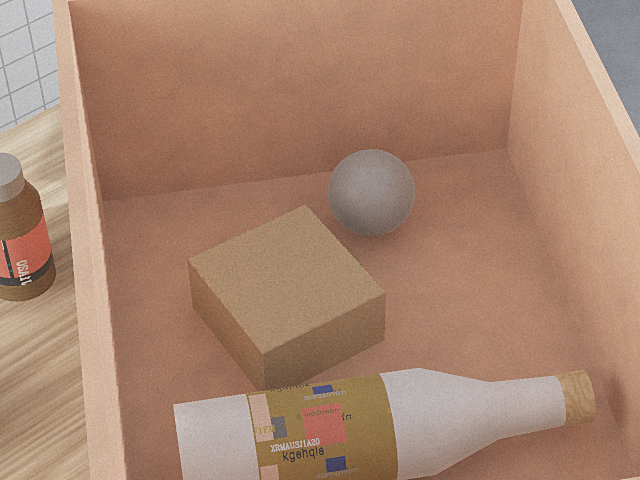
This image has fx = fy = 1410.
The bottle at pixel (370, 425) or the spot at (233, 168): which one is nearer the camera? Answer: the bottle at pixel (370, 425)
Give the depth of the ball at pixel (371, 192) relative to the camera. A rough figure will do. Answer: 0.89 m
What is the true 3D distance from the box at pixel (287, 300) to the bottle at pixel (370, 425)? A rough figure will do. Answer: 0.11 m
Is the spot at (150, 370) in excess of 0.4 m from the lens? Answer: yes
